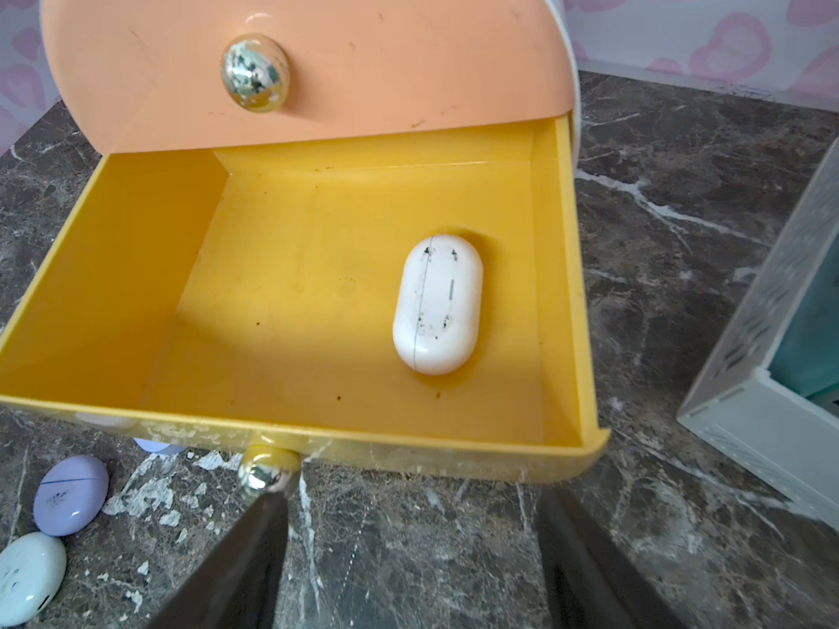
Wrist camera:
Question: An arm moving in from the image's left side grabs the first object it reaches horizontally. Which is it, the white shell located at (25, 575) or the small metal knob located at (255, 65)?
Answer: the white shell

Question: With pixel columns counted from the left edge, is the centre column minus the small metal knob located at (255, 65)'s column positive or negative?
Answer: positive

Question: Where would the white shell located at (25, 575) land, bottom or top, once the image is given a quarter-turn clockwise?
Answer: top

